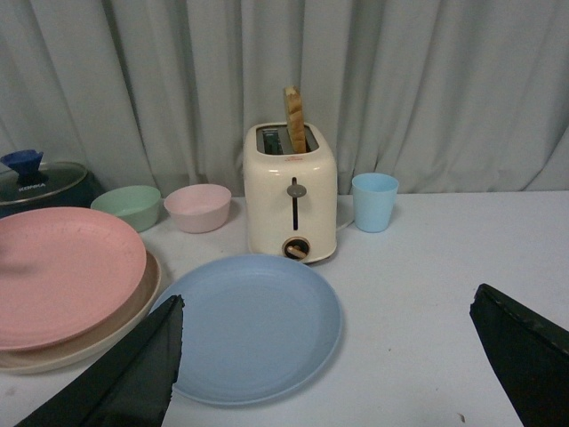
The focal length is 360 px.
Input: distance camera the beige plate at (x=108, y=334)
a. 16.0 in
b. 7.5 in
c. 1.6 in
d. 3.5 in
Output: a
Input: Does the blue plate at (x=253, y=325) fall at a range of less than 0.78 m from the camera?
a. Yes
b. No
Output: a
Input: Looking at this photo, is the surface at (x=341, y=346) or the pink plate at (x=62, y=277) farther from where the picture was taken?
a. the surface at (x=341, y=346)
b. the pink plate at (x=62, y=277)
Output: b
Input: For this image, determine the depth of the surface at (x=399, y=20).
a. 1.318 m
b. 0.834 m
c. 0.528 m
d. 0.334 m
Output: c
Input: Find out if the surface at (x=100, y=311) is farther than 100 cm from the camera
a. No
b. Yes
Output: a
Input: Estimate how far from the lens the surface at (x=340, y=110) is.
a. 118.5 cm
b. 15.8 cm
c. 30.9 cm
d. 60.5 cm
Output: d
